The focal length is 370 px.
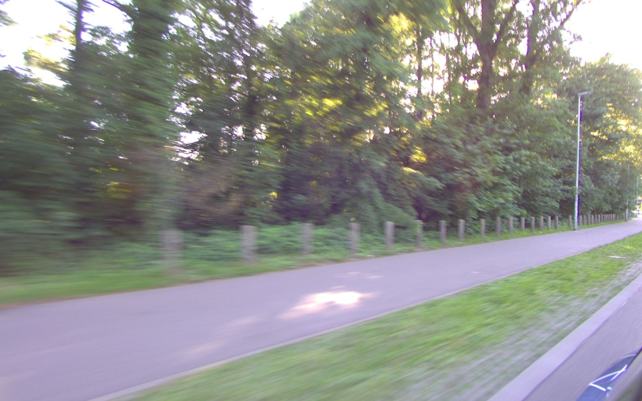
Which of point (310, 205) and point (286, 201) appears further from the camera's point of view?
point (286, 201)

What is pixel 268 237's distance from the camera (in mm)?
9111

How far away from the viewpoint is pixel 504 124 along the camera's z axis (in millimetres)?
18810

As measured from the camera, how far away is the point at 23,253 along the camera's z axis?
5839 mm

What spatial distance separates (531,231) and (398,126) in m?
9.58

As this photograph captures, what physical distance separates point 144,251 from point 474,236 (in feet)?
42.5

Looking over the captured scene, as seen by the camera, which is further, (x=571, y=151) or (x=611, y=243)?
(x=571, y=151)

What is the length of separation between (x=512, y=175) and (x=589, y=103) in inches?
728

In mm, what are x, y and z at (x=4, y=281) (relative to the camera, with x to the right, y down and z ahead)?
(-4932, 1208, 5514)

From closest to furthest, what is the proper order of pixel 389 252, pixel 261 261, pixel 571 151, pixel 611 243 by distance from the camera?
pixel 261 261 → pixel 389 252 → pixel 611 243 → pixel 571 151

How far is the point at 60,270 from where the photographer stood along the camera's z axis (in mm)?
6401

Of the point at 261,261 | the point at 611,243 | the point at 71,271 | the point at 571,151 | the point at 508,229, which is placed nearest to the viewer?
the point at 71,271

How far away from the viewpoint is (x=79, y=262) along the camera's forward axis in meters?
7.12

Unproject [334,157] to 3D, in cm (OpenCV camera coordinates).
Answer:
(49, -156, 1376)

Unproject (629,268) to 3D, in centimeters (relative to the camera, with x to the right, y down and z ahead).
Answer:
(751, 160, 924)

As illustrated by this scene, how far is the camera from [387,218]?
41.6 feet

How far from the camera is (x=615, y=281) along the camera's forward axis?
302 inches

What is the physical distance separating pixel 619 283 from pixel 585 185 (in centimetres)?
2368

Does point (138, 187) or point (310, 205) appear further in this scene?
point (310, 205)

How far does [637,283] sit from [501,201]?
36.0ft

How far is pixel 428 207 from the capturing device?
50.1 ft

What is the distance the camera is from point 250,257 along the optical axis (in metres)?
8.39

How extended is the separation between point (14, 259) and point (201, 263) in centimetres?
313
